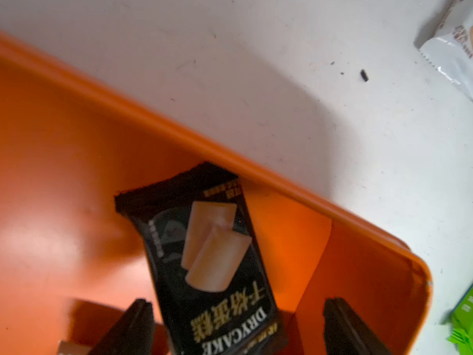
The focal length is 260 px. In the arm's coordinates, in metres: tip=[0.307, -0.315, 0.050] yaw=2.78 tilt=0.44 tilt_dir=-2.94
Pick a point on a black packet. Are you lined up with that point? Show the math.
Black packet: at (225, 323)
Spot straight below the gripper: (230, 287)
Gap right in the picture ≈ -0.003 m
Gap up in the picture ≈ -0.013 m
Picture right, in the arm's axes = (cos(yaw), sin(yaw)) = (cos(2.78), sin(2.78)) = (-0.935, 0.354)
Picture up, in the arm's axes = (-sin(yaw), cos(yaw)) = (-0.354, -0.935)
Move = gap right * picture right + gap up * picture up = -0.003 * (-0.935, 0.354) + (-0.013) * (-0.354, -0.935) = (0.007, 0.011) m
Target = tip + move = (0.307, -0.315) + (0.007, 0.011) = (0.314, -0.304) m
Length of the move = sqrt(0.007^2 + 0.011^2) = 0.013 m
Lined up (within 0.02 m)? 0.013 < 0.02, so yes
